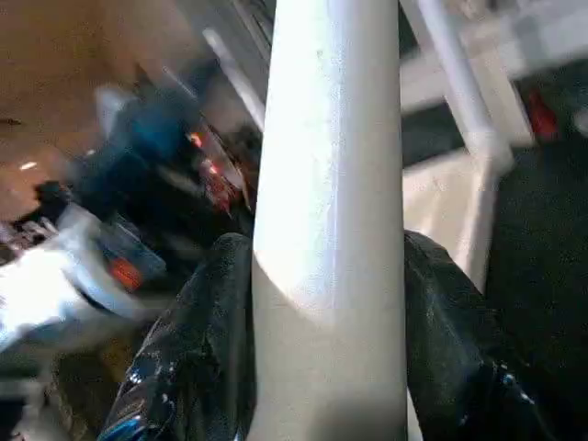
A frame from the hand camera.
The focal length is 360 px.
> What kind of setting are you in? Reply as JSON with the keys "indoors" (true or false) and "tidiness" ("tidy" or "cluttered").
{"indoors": true, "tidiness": "cluttered"}
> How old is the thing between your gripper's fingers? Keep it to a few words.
Can't tell from the photo.
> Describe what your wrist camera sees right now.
A smooth, pale cylindrical tube or pole runs up the middle of the view, between two shiny black gripper fingers. Behind it is a blurry, cluttered indoor scene, with a jumble of dark, blue and red things on the left and white bars and a dark area on the right.
> Range to the point at [329, 346]? (in centimeters)
7.7 cm
